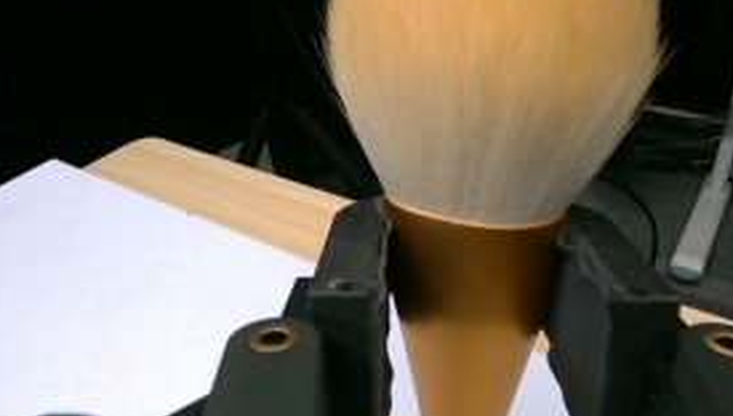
Report the depth value at the spot at x=153, y=209.
Approx. 0.499 meters.
The spot at x=246, y=108 vs the spot at x=17, y=222: is the first one farther from the camera? Return a boolean.
True
Depth estimate for the spot at x=427, y=305, please.
Approx. 0.092 meters.
the depth at the spot at x=281, y=76?
Approx. 1.413 meters.
Would you say the spot at x=702, y=142 or the spot at x=542, y=193 is farther from the camera?
The spot at x=702, y=142.
Not the pixel distance, the real one: how far is the spot at x=702, y=142 from the spot at x=153, y=209?
Approx. 1.561 meters.
The spot at x=281, y=76 to the spot at x=542, y=193, how far?
Approx. 1.389 meters.
